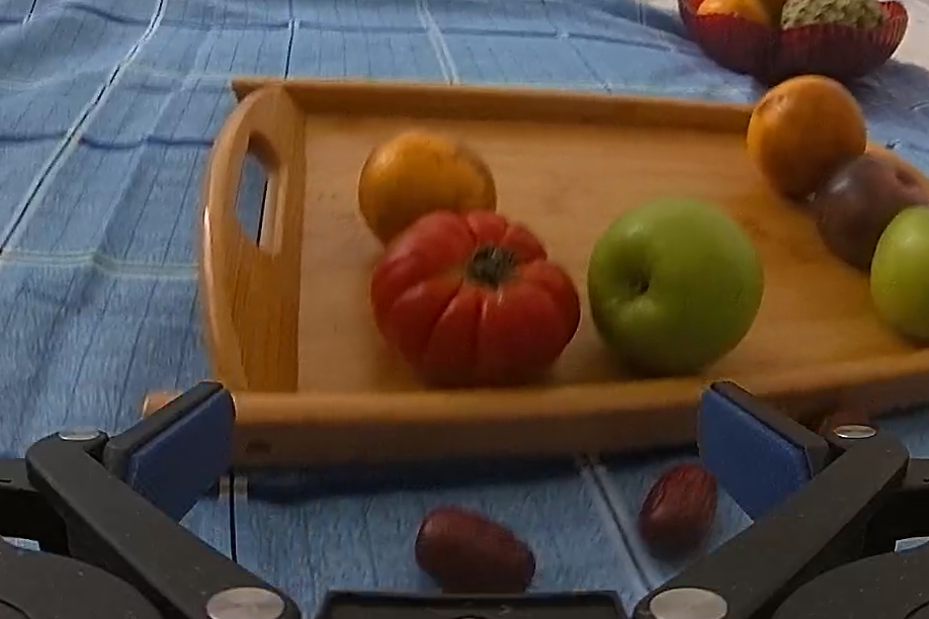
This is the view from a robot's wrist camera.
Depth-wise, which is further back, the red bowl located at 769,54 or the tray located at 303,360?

red bowl

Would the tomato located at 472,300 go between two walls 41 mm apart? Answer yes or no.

no

